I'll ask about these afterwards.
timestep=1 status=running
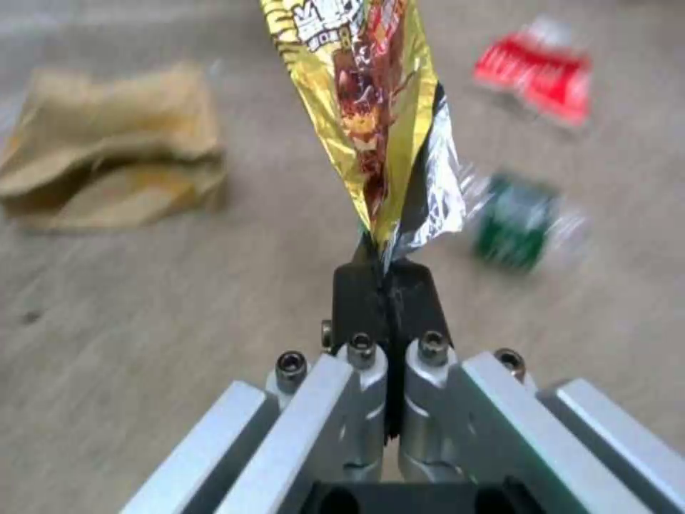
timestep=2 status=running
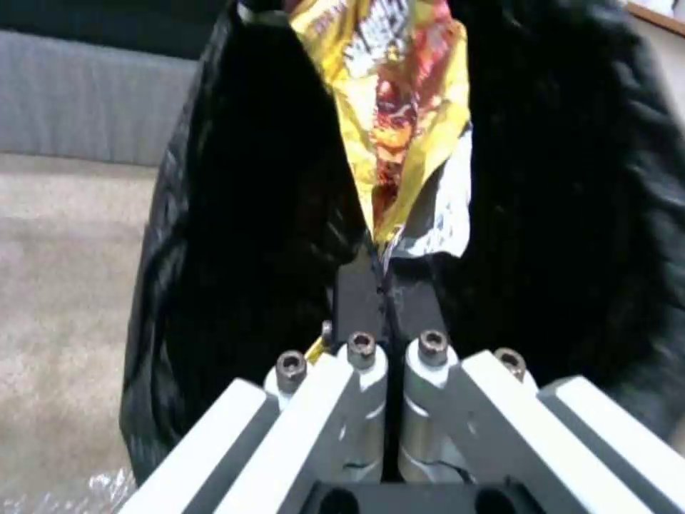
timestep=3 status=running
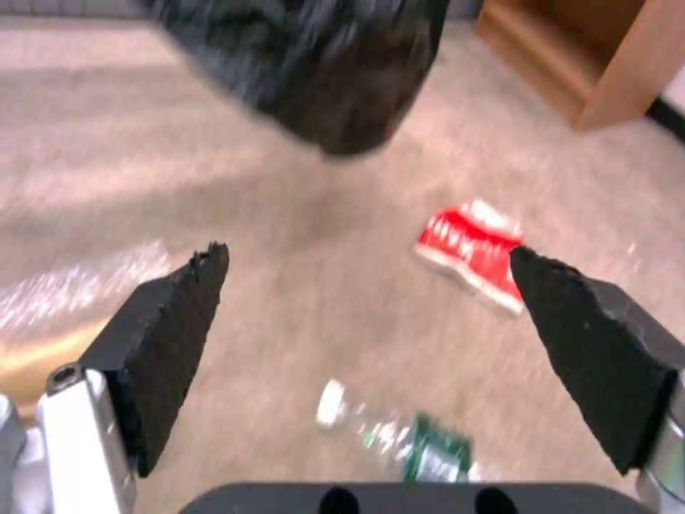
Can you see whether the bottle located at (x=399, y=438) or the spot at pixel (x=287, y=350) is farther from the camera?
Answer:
spot at pixel (x=287, y=350)
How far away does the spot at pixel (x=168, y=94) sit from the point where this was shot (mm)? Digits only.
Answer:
621
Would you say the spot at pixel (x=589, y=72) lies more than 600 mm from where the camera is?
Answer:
Yes
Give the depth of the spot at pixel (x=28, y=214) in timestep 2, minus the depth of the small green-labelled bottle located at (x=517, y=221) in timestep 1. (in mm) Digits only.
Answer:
285
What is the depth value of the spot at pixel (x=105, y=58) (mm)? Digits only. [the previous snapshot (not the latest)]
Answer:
616
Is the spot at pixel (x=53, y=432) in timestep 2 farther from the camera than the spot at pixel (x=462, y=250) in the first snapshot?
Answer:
Yes
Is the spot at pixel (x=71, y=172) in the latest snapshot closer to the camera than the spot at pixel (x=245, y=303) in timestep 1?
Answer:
No
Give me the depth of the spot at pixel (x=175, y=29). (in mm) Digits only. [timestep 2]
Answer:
631
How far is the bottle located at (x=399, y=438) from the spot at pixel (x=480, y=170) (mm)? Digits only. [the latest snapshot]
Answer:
480
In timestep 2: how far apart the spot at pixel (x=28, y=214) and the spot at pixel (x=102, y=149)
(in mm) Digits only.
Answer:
163
